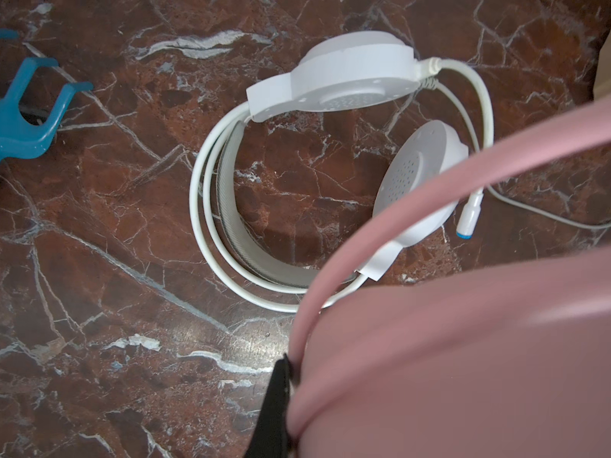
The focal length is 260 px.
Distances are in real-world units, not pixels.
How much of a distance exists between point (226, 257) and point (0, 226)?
0.210 meters

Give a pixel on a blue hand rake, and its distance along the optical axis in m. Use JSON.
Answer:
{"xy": [3, 118], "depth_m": 0.198}

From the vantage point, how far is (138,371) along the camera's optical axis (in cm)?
26.3

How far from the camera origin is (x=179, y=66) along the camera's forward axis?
0.762 ft

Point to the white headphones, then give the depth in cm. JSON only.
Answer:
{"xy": [348, 79], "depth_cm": 16.3}

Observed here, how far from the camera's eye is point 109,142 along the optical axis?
0.231m

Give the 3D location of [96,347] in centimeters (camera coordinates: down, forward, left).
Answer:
(11.3, 25.3, 21.4)

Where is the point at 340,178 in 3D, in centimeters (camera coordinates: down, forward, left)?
(-4.9, 26.8, -3.5)

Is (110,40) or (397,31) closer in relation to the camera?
(110,40)

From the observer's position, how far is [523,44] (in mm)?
279

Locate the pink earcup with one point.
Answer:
(483,357)

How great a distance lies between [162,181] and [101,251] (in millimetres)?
89

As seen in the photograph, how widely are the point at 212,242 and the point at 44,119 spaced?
0.181 m

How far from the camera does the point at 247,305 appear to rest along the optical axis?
0.271 m

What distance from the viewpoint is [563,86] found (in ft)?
0.957

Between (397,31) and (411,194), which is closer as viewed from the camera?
(411,194)

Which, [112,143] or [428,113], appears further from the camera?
[428,113]

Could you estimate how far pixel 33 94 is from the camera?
217 mm

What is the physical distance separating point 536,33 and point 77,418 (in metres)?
0.611

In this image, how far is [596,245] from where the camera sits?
1.064 feet
